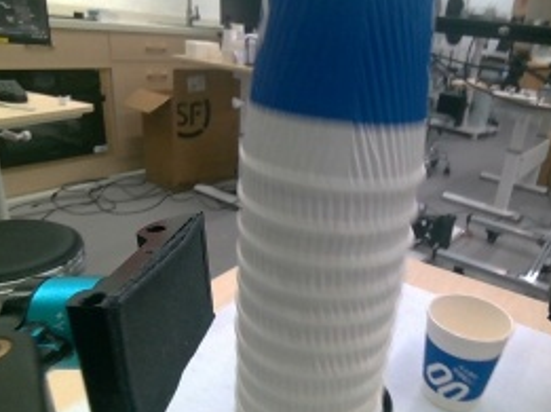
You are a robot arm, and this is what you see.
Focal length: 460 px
Q1. What's the minimum gripper opening that fits around the cup @ (459, 345)?
A1. 6.7 cm

Q2. Please, the length of the cup @ (459, 345)?
A2. 10.7 cm

